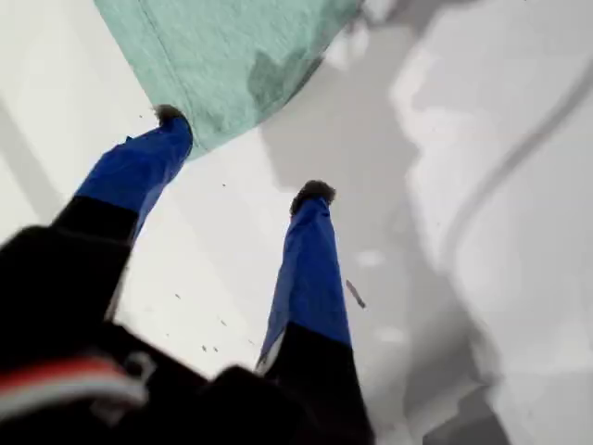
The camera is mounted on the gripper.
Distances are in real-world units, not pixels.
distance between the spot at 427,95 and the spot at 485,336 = 4.2 in.
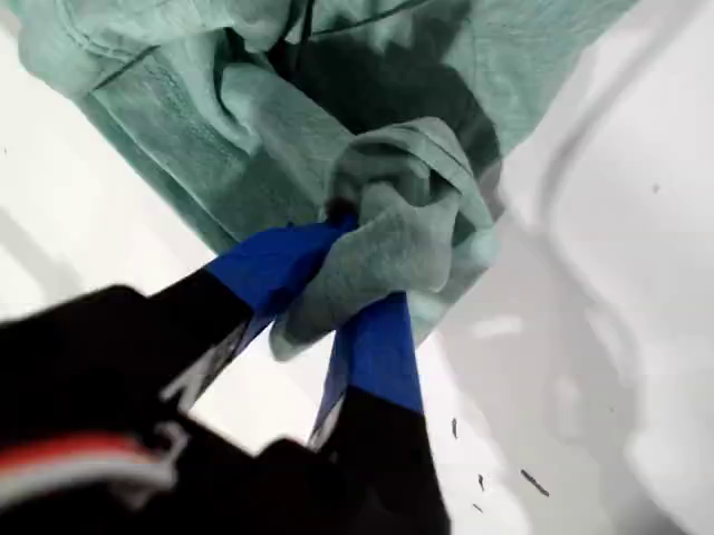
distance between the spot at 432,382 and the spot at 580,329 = 2.7 in.
